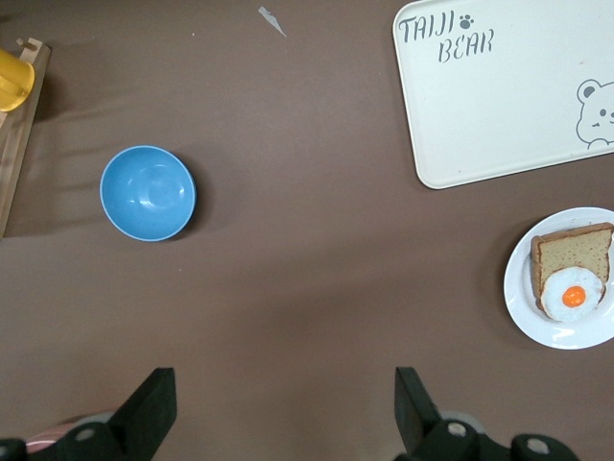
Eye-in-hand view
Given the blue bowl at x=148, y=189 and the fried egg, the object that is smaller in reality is the fried egg.
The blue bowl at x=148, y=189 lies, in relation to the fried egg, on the left side of it in the image.
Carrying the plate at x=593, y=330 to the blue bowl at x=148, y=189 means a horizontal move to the left in the frame.
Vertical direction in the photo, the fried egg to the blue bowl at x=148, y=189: up.
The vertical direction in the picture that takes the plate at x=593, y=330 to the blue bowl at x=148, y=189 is up.
